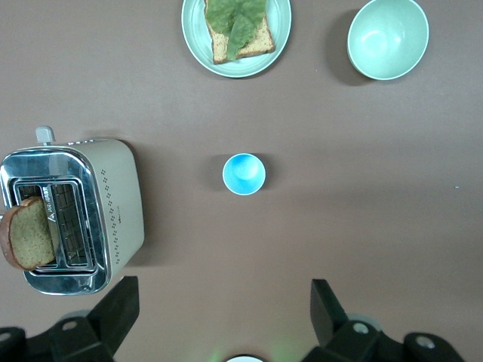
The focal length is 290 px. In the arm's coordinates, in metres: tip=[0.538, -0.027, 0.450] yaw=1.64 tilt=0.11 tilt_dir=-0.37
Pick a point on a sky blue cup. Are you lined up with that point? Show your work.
Sky blue cup: pixel (244, 173)
Going straight down, the gripper lands at: (248, 174)
Offset right in the image ≈ -0.009 m
Offset up in the image ≈ 0.002 m
Image right, in the arm's axes = (cos(yaw), sin(yaw)) = (cos(1.64), sin(1.64)) = (-0.069, 0.998)
Image up, in the arm's axes = (-sin(yaw), cos(yaw)) = (-0.998, -0.069)
Move = offset right * image right + offset up * image up = -0.009 * (-0.069, 0.998) + 0.002 * (-0.998, -0.069) = (-0.001, -0.009) m
New position = tip + move = (0.538, -0.027) + (-0.001, -0.009) = (0.537, -0.036) m
Distance to move = sqrt((-0.001)^2 + (-0.009)^2) = 0.009 m
Lined up (within 0.02 m)? 0.009 < 0.02, so yes
